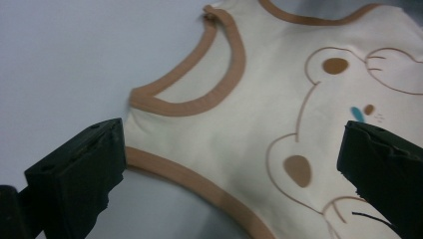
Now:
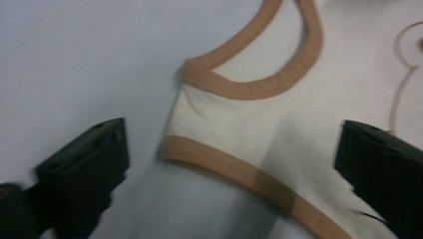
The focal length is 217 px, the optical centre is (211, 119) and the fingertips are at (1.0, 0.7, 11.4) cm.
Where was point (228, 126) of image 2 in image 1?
[165, 137]
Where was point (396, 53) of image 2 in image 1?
[305, 72]
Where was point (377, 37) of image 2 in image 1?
[291, 61]
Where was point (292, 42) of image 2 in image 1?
[222, 69]
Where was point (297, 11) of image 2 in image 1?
[228, 45]
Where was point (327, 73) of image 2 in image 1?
[247, 91]
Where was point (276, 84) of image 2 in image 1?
[205, 102]
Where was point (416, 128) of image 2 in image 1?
[316, 130]
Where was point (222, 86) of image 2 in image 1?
[161, 107]
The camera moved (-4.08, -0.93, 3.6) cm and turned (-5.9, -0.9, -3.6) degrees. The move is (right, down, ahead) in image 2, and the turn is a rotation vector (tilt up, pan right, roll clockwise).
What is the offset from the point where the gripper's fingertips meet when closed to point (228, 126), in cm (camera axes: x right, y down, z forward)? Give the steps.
Same point in image 1: (165, 137)
Lens distortion: small
Without the rotation = (165, 137) rotated by (5.9, 0.9, 3.6) degrees = (168, 112)
Parallax in x = 168 − 228 = -60 px
Pixels from centre = 168 − 211 = -43 px
Depth = (focal length × move right − pixels from centre × move ahead) ÷ parallax = (217 × (-4.08) − (-43) × 3.6) ÷ (-60) = (-885.36 − (-154.8)) ÷ (-60) = -730.56 ÷ (-60) = 12.2 cm
Right of the camera = (x − centre x) × depth ÷ focal length = (228 − 211) × 12.2 ÷ 217 = 1.0 cm
Down from the camera = (y − centre y) × depth ÷ focal length = (126 − 119) × 12.2 ÷ 217 = 0.4 cm
Offset = (right, down, depth) − fingertips = (1.0, 0.4, 12.2) − (1.0, 0.7, 11.4) = (0.0, -0.3, 0.8) cm
Would the fingertips close on that exact spot? maybe
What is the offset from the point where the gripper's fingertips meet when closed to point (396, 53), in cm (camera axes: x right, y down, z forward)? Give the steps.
Same point in image 1: (305, 72)
Lens distortion: small
Without the rotation = (305, 72) rotated by (5.9, 0.9, 3.6) degrees = (315, 54)
Parallax in x = 315 − 396 = -81 px
Pixels from centre = 315 − 211 = 104 px
Depth = (focal length × move right − pixels from centre × move ahead) ÷ parallax = (217 × (-4.08) − 104 × 3.6) ÷ (-81) = (-885.36 − 374.4) ÷ (-81) = -1259.76 ÷ (-81) = 15.6 cm
Right of the camera = (x − centre x) × depth ÷ focal length = (396 − 211) × 15.6 ÷ 217 = 13.3 cm
Down from the camera = (y − centre y) × depth ÷ focal length = (53 − 119) × 15.6 ÷ 217 = -4.7 cm
Offset = (right, down, depth) − fingertips = (13.3, -4.7, 15.6) − (1.0, 0.7, 11.4) = (12.3, -5.4, 4.2) cm
Would the fingertips close on that exact spot? no
